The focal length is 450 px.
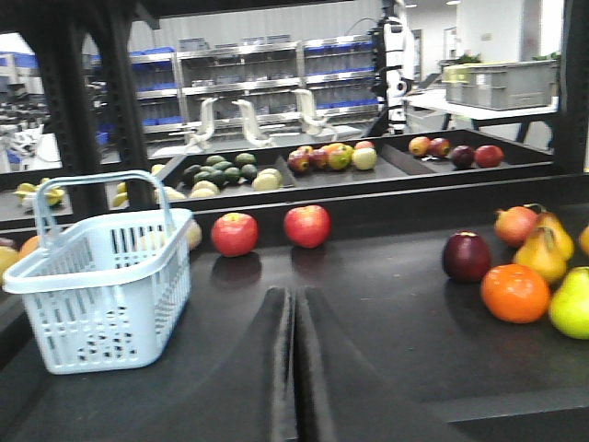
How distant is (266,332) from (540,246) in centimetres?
73.0

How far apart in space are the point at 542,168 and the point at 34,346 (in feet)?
3.842

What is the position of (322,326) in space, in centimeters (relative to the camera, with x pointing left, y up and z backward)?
(-0.6, -2.5, -9.4)

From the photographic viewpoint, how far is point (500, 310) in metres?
0.626

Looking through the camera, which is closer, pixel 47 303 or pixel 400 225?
pixel 47 303

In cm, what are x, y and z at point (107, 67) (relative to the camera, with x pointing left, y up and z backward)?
(40.1, 30.5, -100.0)

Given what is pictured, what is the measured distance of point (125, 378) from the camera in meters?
0.596

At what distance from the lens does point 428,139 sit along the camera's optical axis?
1740 mm

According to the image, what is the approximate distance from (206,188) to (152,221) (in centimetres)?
51.4

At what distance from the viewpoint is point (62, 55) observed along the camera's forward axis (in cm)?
101.5

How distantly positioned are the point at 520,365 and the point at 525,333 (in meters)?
0.073

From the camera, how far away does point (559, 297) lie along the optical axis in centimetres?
59.3

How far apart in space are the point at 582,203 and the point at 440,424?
1.226 m

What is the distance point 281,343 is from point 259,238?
3.216ft

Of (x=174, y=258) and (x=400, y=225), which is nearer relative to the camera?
(x=174, y=258)

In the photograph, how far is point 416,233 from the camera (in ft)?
3.303

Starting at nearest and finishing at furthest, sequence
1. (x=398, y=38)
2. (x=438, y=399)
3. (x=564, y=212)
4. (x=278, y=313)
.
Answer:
(x=278, y=313) < (x=438, y=399) < (x=564, y=212) < (x=398, y=38)

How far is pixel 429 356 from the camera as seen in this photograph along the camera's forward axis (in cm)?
58.1

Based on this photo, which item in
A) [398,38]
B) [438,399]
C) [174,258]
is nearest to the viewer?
[438,399]

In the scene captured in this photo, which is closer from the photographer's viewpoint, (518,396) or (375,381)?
(375,381)

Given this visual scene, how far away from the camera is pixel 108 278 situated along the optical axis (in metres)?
0.542

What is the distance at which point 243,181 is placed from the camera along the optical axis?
5.322ft

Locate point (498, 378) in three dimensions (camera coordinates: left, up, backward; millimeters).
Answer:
(-240, -198, -533)
